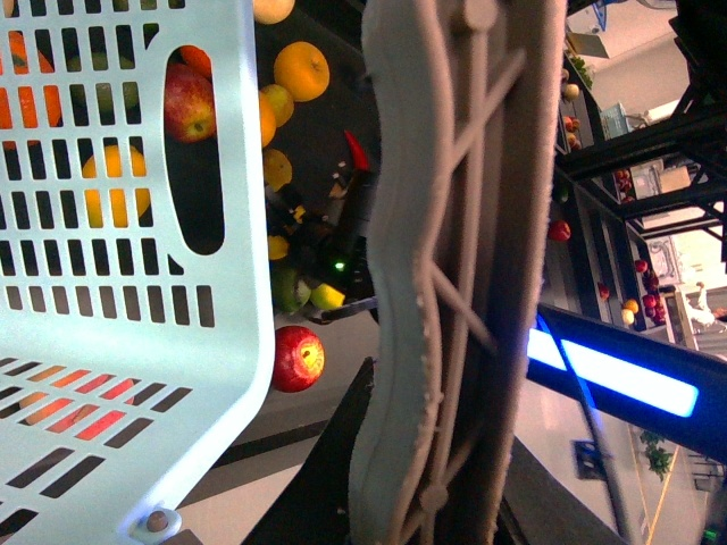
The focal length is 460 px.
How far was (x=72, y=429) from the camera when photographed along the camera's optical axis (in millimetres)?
198

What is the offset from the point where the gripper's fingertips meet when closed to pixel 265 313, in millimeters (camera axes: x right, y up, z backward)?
(-60, 3, -133)

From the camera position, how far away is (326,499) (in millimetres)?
65

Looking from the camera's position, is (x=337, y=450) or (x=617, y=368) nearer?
(x=337, y=450)

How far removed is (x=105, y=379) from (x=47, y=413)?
29 mm

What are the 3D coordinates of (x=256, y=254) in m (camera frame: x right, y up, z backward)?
(-0.053, 0.011, -0.223)

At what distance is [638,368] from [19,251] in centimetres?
36.7

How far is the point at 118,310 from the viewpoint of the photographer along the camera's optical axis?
24.9cm

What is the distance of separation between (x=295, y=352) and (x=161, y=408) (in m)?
0.303

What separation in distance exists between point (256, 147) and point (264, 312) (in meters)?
0.085

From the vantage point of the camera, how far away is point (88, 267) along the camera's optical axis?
246 millimetres

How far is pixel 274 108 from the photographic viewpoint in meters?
0.593

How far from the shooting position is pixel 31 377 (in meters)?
0.244

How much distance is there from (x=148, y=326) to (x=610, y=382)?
0.280 metres

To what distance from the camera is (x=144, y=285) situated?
243 mm

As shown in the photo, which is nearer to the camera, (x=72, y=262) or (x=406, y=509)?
(x=406, y=509)

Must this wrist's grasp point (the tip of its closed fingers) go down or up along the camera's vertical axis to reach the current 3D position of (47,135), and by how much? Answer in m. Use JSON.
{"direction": "up", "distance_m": 0.097}

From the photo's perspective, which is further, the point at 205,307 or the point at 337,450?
the point at 205,307

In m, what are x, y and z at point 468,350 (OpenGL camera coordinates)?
(0.016, -0.011, -0.068)

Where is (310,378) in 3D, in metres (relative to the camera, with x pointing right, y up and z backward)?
(-0.061, -0.118, -0.528)

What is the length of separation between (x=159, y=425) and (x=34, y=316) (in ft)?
0.408

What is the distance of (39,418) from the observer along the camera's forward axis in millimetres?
211

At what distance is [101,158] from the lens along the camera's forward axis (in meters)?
0.230

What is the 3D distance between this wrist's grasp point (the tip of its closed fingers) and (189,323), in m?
0.179

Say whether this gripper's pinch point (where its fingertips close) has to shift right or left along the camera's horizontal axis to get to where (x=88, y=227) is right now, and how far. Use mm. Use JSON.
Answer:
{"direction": "left", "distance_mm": 157}
